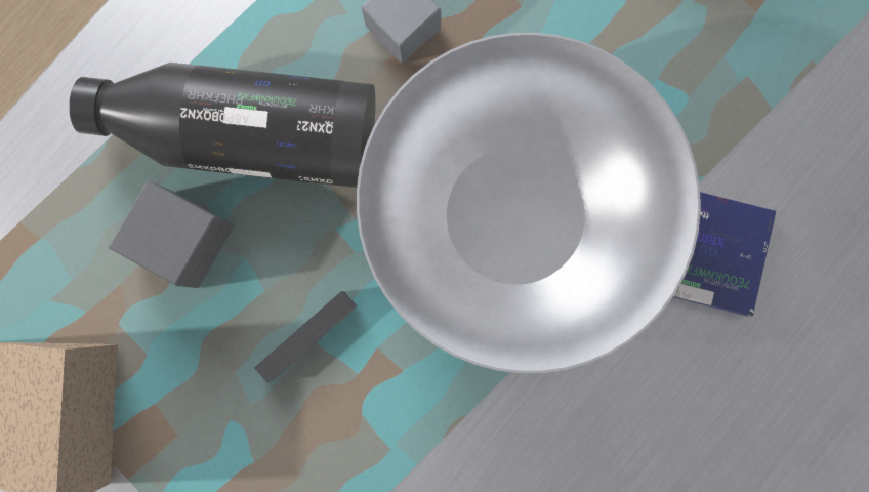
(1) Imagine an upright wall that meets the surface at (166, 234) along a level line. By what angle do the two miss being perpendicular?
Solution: 0 degrees.
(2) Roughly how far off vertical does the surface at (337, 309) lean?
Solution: 90 degrees.
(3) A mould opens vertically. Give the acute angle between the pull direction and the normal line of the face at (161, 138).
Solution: 39 degrees.
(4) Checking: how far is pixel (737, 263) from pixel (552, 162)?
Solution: 4.5 inches.
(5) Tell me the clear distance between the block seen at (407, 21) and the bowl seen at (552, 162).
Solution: 1.3 inches.
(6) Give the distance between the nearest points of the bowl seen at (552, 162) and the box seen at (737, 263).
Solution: 1.2 inches.
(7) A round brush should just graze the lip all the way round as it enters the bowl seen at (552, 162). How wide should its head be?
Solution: 6.3 inches.
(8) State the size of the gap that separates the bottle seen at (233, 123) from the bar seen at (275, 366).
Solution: 2.2 inches.
